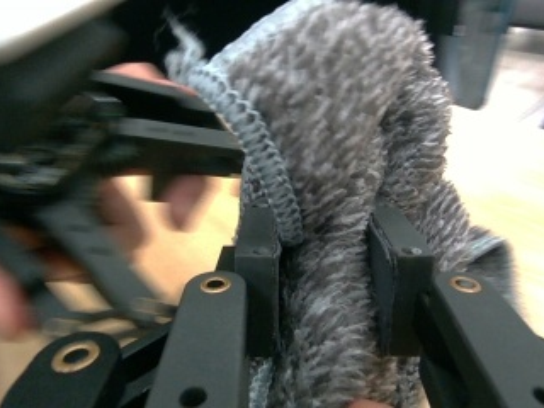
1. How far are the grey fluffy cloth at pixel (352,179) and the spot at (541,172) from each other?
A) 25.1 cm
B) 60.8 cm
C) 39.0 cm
C
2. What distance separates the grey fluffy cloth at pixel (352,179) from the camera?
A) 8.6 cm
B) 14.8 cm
A
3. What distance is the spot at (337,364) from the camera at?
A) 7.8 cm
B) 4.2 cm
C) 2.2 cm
A
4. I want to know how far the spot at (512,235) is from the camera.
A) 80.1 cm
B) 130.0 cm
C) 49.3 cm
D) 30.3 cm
D
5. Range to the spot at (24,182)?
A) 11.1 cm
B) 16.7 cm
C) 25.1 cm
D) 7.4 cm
A
